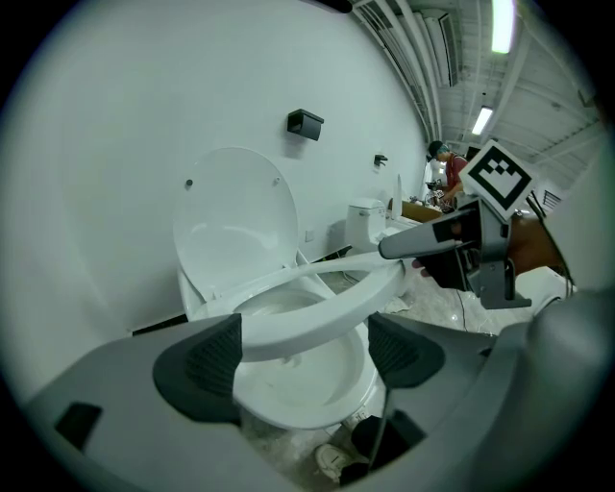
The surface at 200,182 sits 290 millimeters from the camera.
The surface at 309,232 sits 1063 millimeters from the camera.
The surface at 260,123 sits 546 millimeters from the camera.
